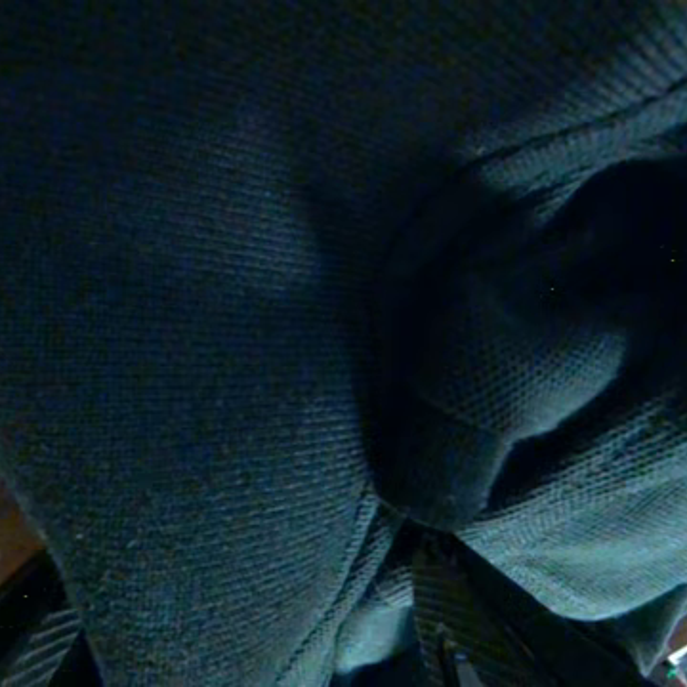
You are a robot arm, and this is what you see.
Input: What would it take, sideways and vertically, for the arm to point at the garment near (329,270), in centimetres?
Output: Right 0.8 centimetres / up 5.0 centimetres
